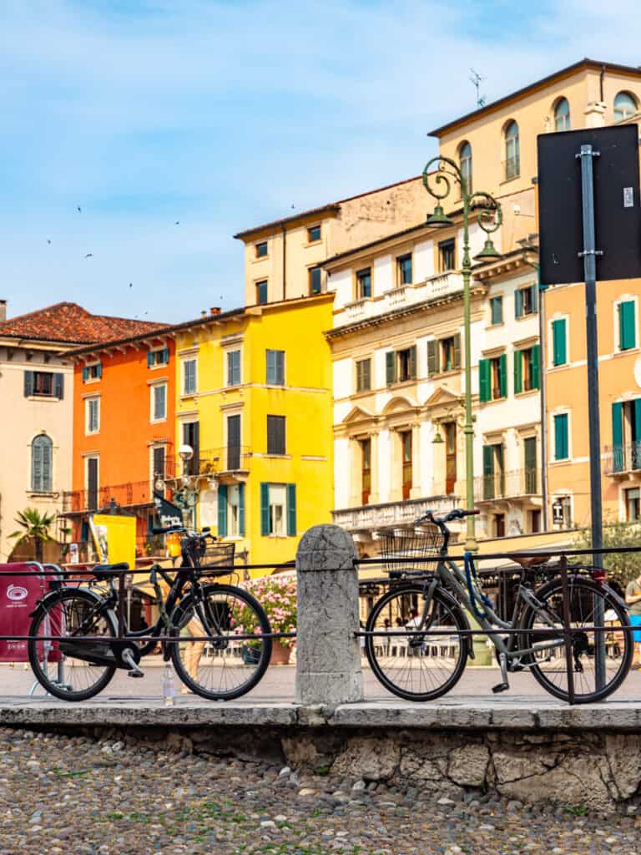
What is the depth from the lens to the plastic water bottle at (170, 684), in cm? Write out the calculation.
Edge pixels: (168, 662), (170, 706)
Real size across the line of sight ≈ 30.3 cm
Apparent size = √((170 - 168)² + (706 - 662)²) = 44 px
Focal length ≈ 1660 px
Distance = focal length × real size / apparent size = 1660 × 30.3 / 44 = 1143.1 cm
